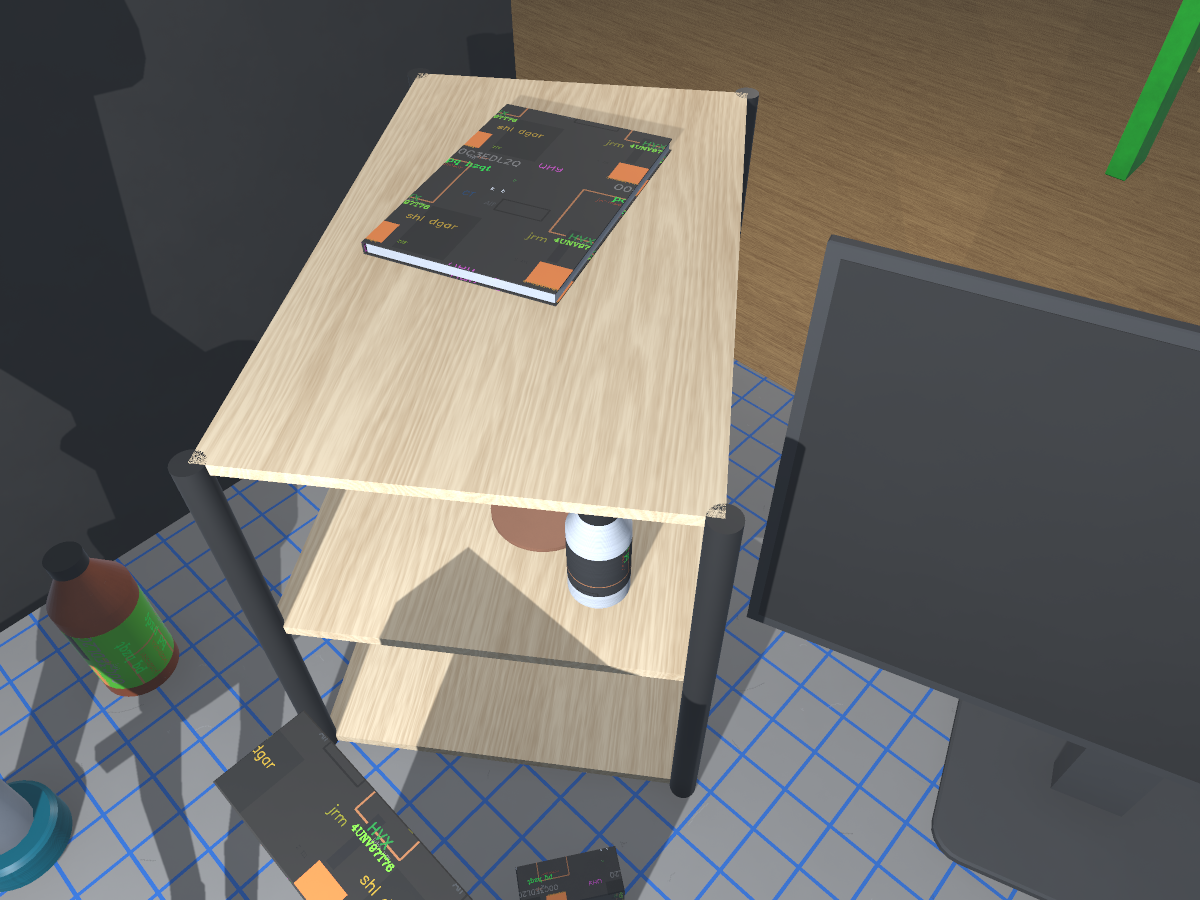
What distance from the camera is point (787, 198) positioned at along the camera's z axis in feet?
8.446

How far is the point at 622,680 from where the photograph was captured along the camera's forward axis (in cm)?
82.2

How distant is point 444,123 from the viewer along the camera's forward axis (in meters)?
0.802

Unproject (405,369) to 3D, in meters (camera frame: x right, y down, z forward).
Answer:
(-0.125, -0.052, 0.583)

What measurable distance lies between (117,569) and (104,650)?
7.0 cm

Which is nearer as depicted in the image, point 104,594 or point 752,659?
point 104,594

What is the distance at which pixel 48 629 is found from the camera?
34.24 inches

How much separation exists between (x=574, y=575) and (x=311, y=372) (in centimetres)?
22.8

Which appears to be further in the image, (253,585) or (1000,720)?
(1000,720)

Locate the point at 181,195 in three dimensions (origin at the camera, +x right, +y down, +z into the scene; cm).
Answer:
(-41.2, -25.1, 89.4)

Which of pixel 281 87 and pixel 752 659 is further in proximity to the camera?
pixel 281 87

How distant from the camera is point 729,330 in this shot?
60.9 centimetres

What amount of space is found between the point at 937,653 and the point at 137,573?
75.6 centimetres

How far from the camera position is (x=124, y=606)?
75.4cm

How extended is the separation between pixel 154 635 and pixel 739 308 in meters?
1.695

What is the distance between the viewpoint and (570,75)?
309.6 cm

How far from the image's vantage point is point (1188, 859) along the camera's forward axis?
2.346 feet

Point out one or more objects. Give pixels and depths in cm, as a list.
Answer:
- book (522, 203): 69.4 cm
